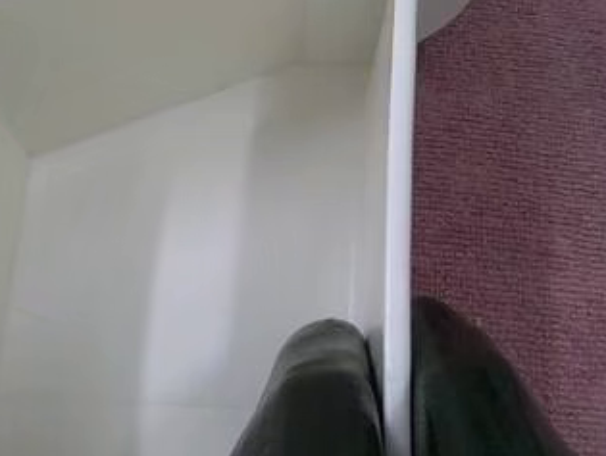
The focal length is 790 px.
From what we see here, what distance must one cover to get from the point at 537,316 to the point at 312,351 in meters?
0.091

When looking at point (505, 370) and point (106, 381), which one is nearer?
point (505, 370)

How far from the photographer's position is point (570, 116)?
177mm

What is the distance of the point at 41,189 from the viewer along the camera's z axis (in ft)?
0.539

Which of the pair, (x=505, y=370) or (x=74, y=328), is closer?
(x=505, y=370)

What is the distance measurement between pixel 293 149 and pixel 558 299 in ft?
0.207

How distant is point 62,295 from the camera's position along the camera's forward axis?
0.508 ft

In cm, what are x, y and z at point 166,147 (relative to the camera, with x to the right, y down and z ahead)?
(-2.8, -1.7, 16.5)

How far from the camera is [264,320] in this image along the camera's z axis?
0.149 m

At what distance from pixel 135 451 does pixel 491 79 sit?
112mm

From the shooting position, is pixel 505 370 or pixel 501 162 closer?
pixel 505 370

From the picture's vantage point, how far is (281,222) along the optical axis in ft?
0.514

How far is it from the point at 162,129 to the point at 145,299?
0.122 feet

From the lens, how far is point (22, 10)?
0.134 meters

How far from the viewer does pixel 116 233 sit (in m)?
0.159

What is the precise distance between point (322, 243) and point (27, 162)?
0.214ft

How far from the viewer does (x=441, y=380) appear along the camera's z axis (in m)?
0.074

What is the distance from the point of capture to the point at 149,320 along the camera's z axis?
0.497ft

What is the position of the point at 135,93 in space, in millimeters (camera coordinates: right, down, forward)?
(-34, -27, 161)

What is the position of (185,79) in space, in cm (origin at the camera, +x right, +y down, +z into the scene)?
(-2.4, -3.0, 16.2)
